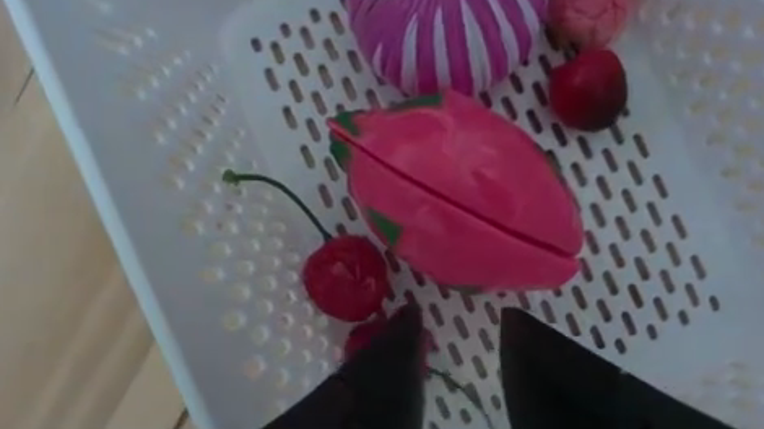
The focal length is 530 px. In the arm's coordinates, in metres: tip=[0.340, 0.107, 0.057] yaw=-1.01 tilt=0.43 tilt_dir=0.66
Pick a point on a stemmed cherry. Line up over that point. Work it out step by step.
Stemmed cherry: pixel (345, 277)
Spot straight below the gripper: (454, 318)
Gap right in the picture ≈ -0.033 m
Gap up in the picture ≈ 0.013 m
Picture right, in the arm's axes = (cos(yaw), sin(yaw)) = (cos(-1.01), sin(-1.01)) = (0.532, -0.847)
Picture up, in the arm's axes = (-sin(yaw), cos(yaw)) = (0.847, 0.532)
Move = gap right × picture right + gap up × picture up = -0.033 × (0.532, -0.847) + 0.013 × (0.847, 0.532) = (-0.007, 0.035) m
Goal = tip + move = (0.340, 0.107) + (-0.007, 0.035) = (0.333, 0.142) m
Distance to move = √((-0.007)² + 0.035²) = 0.036 m
Lined up already (within 0.02 m)? 0.036 ≥ 0.02, so no
